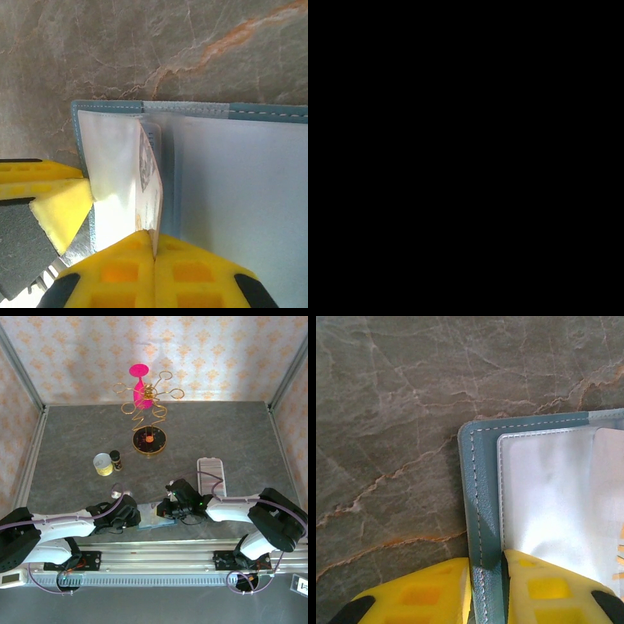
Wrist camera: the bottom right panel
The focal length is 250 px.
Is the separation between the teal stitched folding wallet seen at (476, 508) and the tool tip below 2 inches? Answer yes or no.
yes

